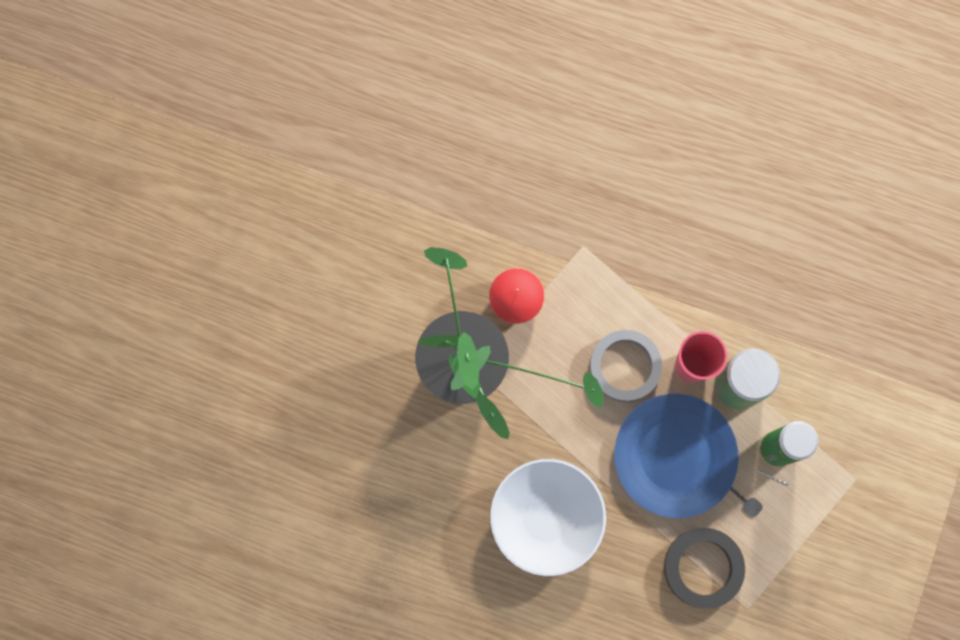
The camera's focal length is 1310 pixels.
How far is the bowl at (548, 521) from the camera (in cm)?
184.1
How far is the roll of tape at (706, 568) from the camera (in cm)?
186.0
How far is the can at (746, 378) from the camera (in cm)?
181.4
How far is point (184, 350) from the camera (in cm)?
193.9
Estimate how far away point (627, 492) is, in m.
1.884
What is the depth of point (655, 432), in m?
1.913
